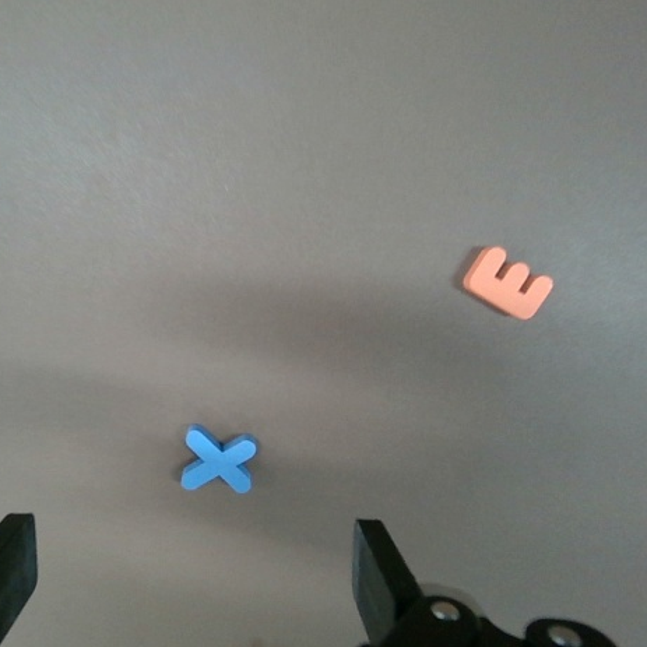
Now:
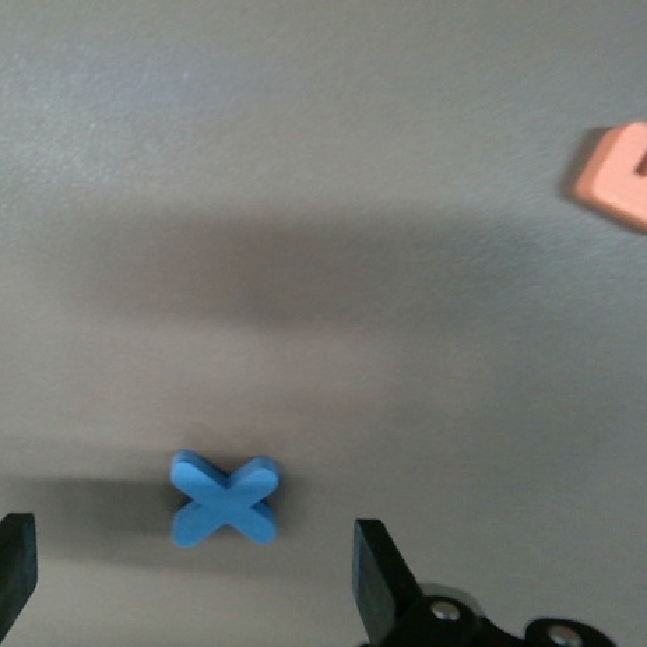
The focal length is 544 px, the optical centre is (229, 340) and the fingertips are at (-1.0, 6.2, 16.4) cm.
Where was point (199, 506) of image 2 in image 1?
[202, 462]
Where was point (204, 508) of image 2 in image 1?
[205, 464]
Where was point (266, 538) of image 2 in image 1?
[244, 489]
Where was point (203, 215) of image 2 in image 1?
[228, 273]
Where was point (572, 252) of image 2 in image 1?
[459, 321]
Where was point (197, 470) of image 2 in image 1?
[204, 437]
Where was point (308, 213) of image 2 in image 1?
[295, 279]
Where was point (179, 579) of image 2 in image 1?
[181, 513]
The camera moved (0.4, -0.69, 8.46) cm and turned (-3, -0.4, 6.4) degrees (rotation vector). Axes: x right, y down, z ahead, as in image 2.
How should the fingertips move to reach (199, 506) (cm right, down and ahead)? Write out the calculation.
Match in image 1: (202, 462)
Lens distortion: small
Corrected for the turn = (202, 462) rotated by (3, 0.4, -6.4) degrees = (218, 434)
Disparity in y = 434 − 506 = -72 px
Pixels from centre = 434 − 340 = 94 px
Depth = (focal length × move down − pixels from centre × move ahead) / disparity = (544 × (-0.69) − 94 × 8.46) / (-72) = (-375.36 − 795.24) / (-72) = -1170.6 / (-72) = 16.3 cm
Right of the camera = (x − centre x) × depth / focal length = (199 − 229) × 16.3 / 544 = -0.9 cm
Down from the camera = (y − centre y) × depth / focal length = (506 − 340) × 16.3 / 544 = 5.0 cm
From the fingertips = (right, down, depth) − fingertips = (-0.9, 5.0, 16.3) − (-1.0, 6.2, 16.4) = (0.1, -1.2, -0.1) cm
Between the fingers? maybe
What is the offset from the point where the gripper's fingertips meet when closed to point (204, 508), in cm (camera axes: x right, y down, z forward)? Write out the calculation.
Match in image 1: (205, 464)
Lens distortion: small
Corrected for the turn = (205, 464) rotated by (3, 0.4, -6.4) degrees = (221, 436)
Disparity in y = 436 − 508 = -72 px
Pixels from centre = 436 − 340 = 96 px
Depth = (focal length × move down − pixels from centre × move ahead) / disparity = (544 × (-0.69) − 96 × 8.46) / (-72) = (-375.36 − 812.16) / (-72) = -1187.52 / (-72) = 16.5 cm
Right of the camera = (x − centre x) × depth / focal length = (204 − 229) × 16.5 / 544 = -0.8 cm
Down from the camera = (y − centre y) × depth / focal length = (508 − 340) × 16.5 / 544 = 5.1 cm
From the fingertips = (right, down, depth) − fingertips = (-0.8, 5.1, 16.5) − (-1.0, 6.2, 16.4) = (0.2, -1.1, 0.1) cm
Between the fingers? maybe
